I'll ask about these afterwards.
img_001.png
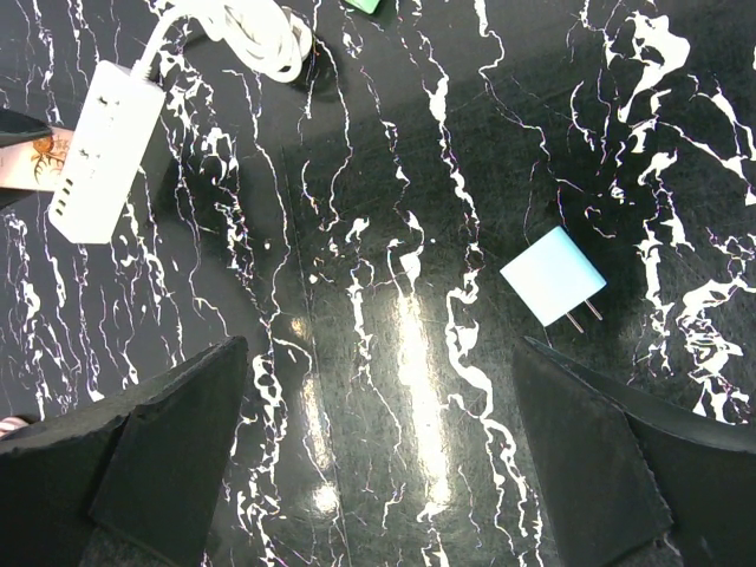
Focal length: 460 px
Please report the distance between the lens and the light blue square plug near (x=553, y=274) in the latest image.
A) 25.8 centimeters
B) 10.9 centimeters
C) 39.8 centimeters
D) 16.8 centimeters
A) 25.8 centimeters
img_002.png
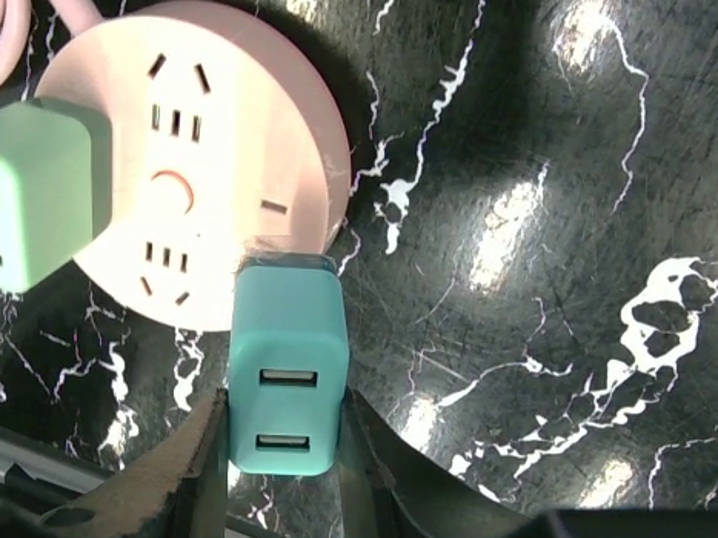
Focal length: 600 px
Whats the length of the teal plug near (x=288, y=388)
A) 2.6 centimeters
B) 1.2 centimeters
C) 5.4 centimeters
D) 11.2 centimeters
C) 5.4 centimeters
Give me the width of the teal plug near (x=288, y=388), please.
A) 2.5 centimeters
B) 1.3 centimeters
A) 2.5 centimeters
